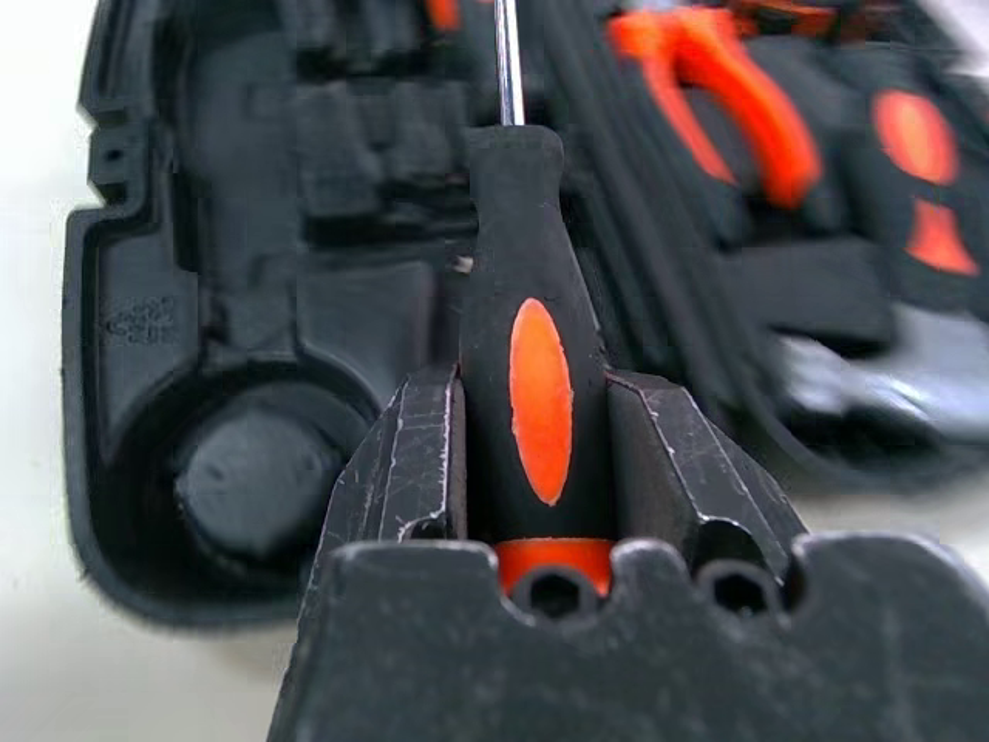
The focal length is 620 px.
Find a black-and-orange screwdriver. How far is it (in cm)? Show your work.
Location: (526, 326)
Opposite edges: (467, 301), (585, 294)
Size in the image = √((585 - 467)² + (301 - 294)²) = 118 px
True size ≈ 1.8 cm
Distance = focal length · true size / size in the image = 620 · 1.8 / 118 = 9.5 cm
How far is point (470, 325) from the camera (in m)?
0.093
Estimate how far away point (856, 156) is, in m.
0.191
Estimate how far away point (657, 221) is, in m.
0.168
